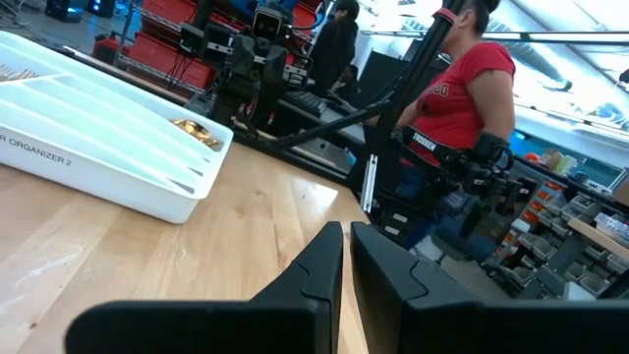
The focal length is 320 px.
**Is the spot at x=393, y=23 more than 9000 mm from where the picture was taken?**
No

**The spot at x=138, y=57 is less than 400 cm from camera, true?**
Yes

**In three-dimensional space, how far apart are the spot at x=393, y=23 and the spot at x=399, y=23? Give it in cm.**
8.4 cm

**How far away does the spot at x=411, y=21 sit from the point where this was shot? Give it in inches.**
167.4 in

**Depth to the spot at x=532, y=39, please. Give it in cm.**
425.6 cm

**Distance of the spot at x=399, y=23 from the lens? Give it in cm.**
434.4 cm

